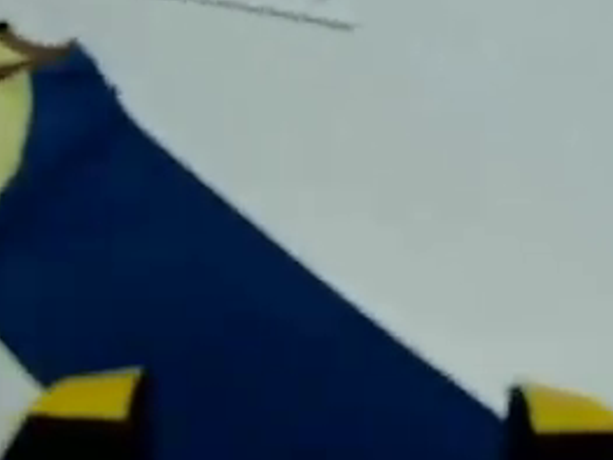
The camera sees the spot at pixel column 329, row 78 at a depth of 0.31 m.
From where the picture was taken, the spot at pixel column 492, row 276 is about 0.22 m away.
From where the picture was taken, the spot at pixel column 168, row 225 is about 0.24 m away.
